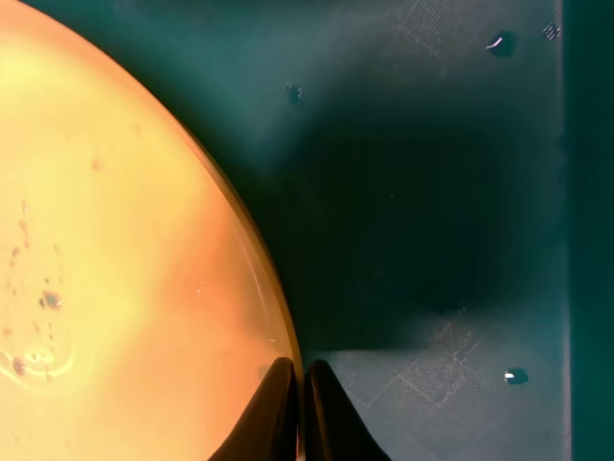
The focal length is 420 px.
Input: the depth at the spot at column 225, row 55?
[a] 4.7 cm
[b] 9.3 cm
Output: [b]
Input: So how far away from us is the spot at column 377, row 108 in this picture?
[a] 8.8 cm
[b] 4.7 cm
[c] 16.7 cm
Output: [a]
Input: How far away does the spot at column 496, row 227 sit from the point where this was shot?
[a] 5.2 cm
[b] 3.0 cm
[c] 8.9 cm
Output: [c]
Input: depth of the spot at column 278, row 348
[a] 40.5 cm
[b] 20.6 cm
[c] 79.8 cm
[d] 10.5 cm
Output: [d]
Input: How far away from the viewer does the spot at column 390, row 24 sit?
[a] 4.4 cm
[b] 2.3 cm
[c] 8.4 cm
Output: [c]
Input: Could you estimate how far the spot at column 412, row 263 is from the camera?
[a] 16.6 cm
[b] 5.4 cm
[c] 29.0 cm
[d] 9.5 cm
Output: [d]
